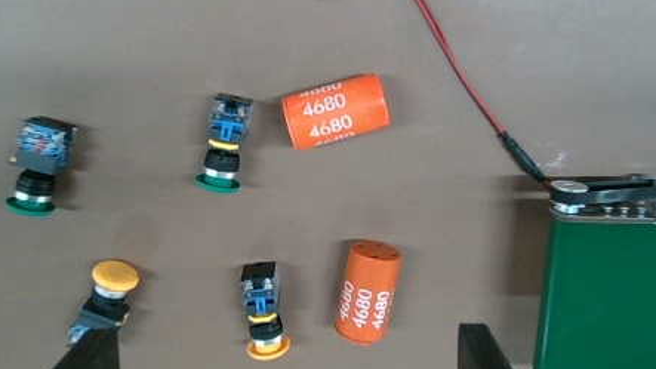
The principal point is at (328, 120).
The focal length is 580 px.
1. so where's the orange cylinder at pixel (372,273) relative to the camera? x, y, z please, in inches, axes x right, y down, z forward.
(1.4, 5.1, 19.1)
2. From the spot where the gripper fingertips meet, where is the yellow-capped button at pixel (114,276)? I want three numbers in inches, along the camera axes x right, y down, z forward.
(-6.9, 2.8, 13.0)
